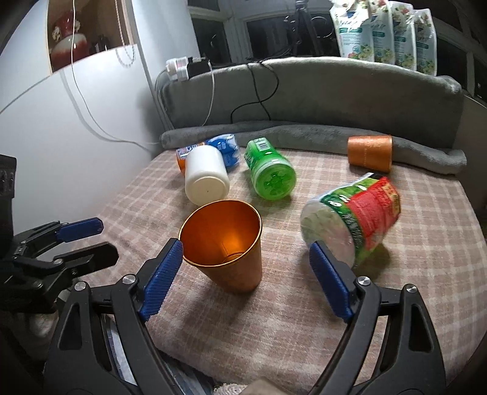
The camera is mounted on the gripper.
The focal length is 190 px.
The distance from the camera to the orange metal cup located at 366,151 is 26.6 centimetres.
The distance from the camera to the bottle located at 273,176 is 25.9 centimetres.
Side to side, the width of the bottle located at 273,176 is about 5.7 centimetres.
